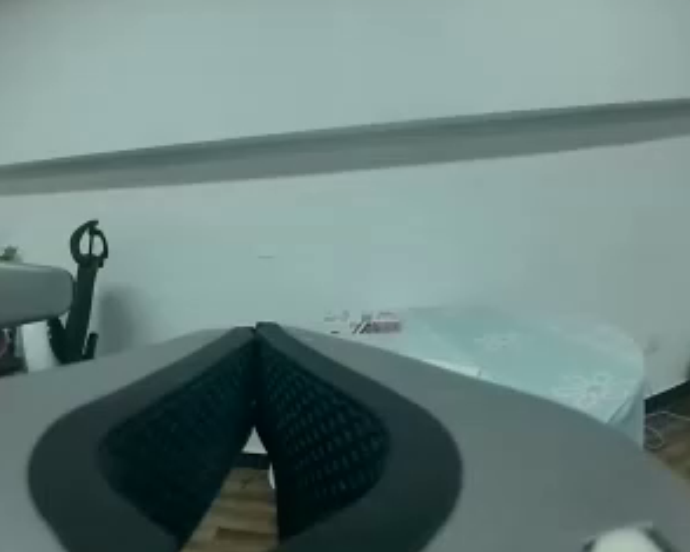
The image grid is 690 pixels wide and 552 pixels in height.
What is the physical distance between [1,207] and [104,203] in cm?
76.4

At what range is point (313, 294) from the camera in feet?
5.038

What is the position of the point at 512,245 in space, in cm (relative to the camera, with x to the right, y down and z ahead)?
(71.6, -10.2, 152.5)

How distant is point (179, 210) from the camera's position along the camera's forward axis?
1.478 meters

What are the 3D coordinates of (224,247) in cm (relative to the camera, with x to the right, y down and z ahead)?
(-52.4, -10.8, 150.6)

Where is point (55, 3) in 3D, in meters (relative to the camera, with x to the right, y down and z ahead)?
(-1.585, -1.430, 1.133)

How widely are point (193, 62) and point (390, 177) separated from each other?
1008 mm

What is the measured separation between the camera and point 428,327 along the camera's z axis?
1.242 meters

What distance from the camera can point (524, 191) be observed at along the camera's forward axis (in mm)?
1497

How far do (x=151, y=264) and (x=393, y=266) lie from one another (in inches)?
42.77

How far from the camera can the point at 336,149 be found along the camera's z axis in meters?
1.457

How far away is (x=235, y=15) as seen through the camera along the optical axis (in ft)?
3.972

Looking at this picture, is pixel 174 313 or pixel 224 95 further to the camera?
pixel 174 313

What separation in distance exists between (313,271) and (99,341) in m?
1.139

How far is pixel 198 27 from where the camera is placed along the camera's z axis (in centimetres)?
121.2

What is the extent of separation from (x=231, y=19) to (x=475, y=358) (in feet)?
5.120

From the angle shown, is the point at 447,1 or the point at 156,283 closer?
the point at 447,1

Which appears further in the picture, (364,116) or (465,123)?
(465,123)

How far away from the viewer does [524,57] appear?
1276 mm

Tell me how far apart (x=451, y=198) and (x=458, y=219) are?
3.63 inches

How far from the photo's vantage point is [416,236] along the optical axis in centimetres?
151.1
